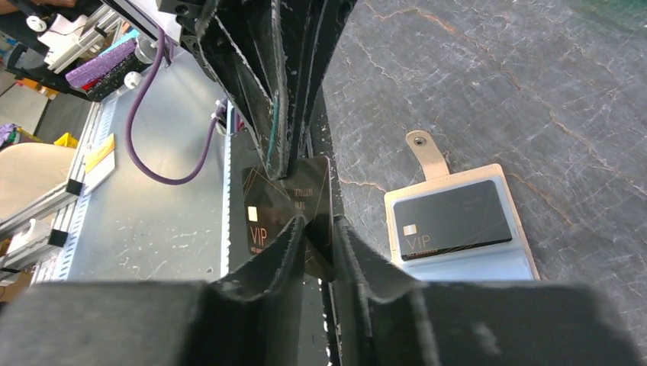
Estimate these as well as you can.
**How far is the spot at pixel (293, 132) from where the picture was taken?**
around 5.9 inches

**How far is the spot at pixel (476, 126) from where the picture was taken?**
around 12.0 inches

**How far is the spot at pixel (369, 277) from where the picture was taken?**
around 3.1 inches

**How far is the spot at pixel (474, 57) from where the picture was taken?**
around 13.3 inches

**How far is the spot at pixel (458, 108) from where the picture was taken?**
around 12.7 inches

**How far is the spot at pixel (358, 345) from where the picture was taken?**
around 2.3 inches

